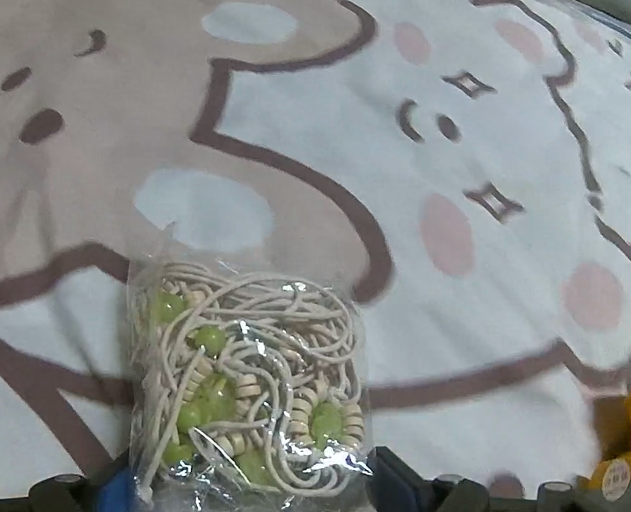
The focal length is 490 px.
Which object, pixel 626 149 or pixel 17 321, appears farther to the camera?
pixel 626 149

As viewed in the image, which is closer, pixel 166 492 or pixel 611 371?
pixel 166 492

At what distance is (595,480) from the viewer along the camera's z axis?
0.579 feet

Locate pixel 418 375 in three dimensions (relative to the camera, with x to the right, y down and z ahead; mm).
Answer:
(43, 48, 195)

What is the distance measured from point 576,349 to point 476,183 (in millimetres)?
109

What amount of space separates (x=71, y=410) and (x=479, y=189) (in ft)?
0.78

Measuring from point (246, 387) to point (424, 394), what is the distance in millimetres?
87

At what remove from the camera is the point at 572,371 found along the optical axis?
0.21 meters

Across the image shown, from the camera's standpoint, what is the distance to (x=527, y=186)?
0.28 m

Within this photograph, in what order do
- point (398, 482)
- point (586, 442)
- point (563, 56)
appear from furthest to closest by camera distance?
point (563, 56) > point (586, 442) > point (398, 482)

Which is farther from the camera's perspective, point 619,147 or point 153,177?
point 619,147

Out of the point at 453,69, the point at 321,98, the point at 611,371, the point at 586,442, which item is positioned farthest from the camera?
the point at 453,69

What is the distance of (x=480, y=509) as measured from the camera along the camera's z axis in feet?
0.27

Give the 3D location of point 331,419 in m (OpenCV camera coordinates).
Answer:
(0.005, 0.047, 0.136)

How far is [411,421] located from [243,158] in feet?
0.49

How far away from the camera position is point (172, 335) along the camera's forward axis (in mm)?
138

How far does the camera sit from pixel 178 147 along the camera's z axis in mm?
239

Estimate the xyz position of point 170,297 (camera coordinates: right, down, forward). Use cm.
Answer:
(-4.5, 1.2, 14.6)

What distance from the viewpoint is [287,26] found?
1.042ft

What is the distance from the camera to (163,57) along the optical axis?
274mm

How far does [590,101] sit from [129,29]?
13.79 inches

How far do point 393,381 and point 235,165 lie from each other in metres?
0.13

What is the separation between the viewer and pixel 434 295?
0.722ft
